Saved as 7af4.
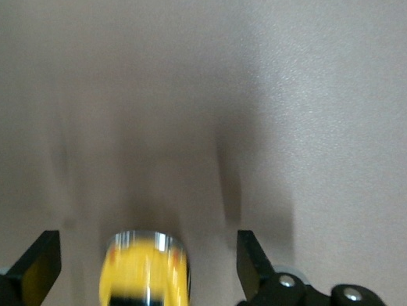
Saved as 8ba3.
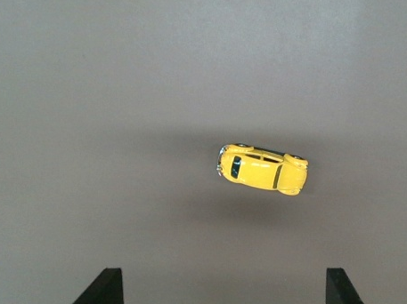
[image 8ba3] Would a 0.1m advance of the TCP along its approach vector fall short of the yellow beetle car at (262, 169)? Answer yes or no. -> yes
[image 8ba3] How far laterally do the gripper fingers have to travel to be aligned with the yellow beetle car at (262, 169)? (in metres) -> Roughly 0.027m to the right for the yellow beetle car at (262, 169).
